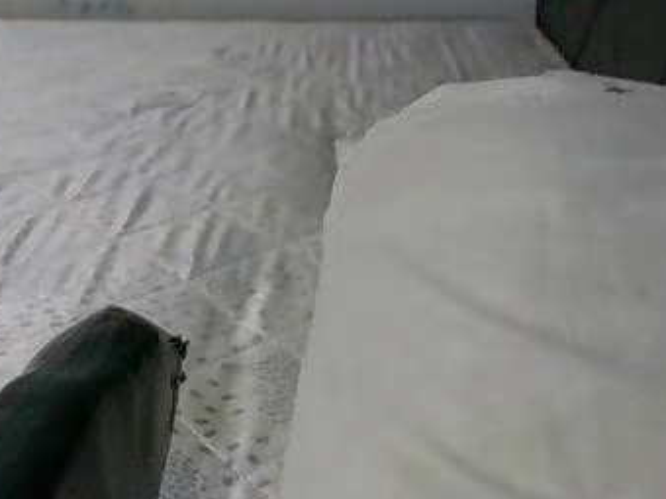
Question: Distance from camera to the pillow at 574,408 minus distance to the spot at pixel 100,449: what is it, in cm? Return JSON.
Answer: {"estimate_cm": 17.1}

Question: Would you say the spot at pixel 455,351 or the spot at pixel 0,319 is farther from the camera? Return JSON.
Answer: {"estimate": "spot at pixel 0,319"}

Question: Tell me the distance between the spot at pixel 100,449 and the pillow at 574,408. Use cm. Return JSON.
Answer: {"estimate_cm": 20.0}

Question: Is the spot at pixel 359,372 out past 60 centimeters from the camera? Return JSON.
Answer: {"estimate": false}

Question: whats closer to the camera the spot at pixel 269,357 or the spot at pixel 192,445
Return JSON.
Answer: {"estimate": "spot at pixel 192,445"}

